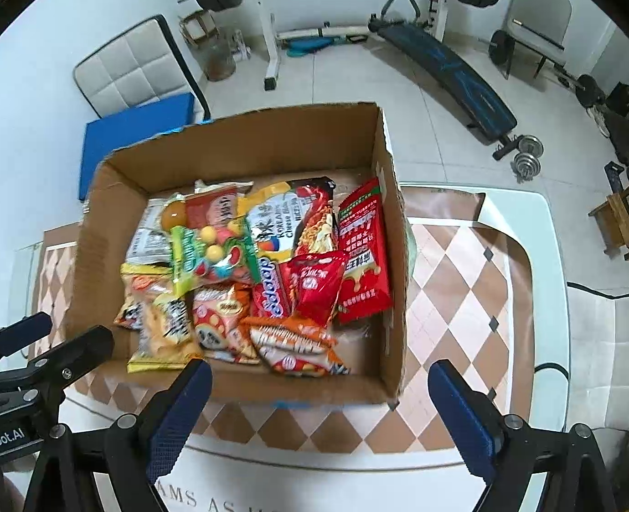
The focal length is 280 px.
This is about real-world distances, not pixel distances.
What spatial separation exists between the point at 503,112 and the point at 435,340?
1603 millimetres

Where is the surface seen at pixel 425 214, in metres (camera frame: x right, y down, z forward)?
(0.144, -0.056, 0.344)

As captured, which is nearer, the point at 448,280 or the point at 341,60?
the point at 448,280

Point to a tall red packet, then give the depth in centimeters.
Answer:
(362,247), 27.8 centimeters

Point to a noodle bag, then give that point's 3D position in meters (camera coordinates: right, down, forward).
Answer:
[289, 219], at (-0.028, -0.041, 0.314)

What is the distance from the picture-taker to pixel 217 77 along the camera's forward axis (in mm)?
1663

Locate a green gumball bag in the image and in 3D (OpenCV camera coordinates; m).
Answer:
[211, 252], at (-0.105, -0.005, 0.275)

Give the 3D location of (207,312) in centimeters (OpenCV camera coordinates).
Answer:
(-11.7, 6.0, 28.5)

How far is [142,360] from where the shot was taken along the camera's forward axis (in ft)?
0.851

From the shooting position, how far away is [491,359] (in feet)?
0.930

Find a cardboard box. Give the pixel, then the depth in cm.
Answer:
(248, 147), 32.1 cm

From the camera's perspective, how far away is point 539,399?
0.836 feet

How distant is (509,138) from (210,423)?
73.06 inches

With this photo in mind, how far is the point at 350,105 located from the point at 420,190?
6.16 inches

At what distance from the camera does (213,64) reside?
1.573 m

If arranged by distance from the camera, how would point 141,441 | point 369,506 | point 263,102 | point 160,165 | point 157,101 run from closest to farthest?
point 141,441 → point 369,506 → point 160,165 → point 157,101 → point 263,102

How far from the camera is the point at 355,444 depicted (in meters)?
0.277

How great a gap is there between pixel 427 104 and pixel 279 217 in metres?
1.564

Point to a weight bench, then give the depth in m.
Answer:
(448, 74), 1.233 m

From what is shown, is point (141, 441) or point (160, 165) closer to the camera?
point (141, 441)

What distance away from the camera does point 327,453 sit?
277mm

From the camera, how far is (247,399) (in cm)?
20.1
